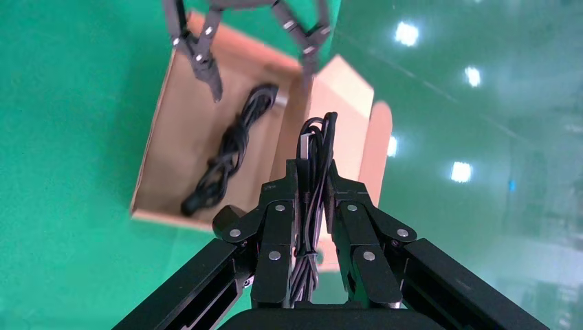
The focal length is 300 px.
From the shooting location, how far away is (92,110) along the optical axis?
1.054 ft

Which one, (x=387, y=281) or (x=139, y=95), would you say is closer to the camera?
(x=387, y=281)

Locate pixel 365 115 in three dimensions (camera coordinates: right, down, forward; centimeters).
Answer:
(12.8, -9.4, 53.4)

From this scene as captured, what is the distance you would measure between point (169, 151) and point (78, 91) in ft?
0.36

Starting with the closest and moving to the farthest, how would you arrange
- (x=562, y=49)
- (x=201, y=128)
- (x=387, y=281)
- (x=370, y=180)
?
(x=387, y=281) → (x=201, y=128) → (x=370, y=180) → (x=562, y=49)

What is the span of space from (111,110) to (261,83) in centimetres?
19.3

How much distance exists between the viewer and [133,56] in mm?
342

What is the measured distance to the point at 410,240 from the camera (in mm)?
97

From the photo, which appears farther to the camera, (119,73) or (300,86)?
(300,86)

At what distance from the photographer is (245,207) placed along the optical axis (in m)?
0.41

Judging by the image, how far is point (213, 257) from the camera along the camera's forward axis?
3.56 inches

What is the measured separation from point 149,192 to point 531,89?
2121 mm

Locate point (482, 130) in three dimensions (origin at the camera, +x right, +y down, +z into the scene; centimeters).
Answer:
(91.5, -18.5, 144.3)

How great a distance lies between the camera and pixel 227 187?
39.7 centimetres

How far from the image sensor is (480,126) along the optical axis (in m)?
1.43

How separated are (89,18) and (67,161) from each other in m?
0.16

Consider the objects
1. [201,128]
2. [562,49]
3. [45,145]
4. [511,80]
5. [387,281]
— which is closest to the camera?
[387,281]

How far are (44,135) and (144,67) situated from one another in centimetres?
12.4

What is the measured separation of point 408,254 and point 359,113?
45.5cm

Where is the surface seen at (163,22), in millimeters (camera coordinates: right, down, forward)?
(-157, -176, 359)

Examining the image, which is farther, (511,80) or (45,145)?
(511,80)

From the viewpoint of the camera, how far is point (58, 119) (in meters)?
0.31

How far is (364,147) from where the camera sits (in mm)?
539
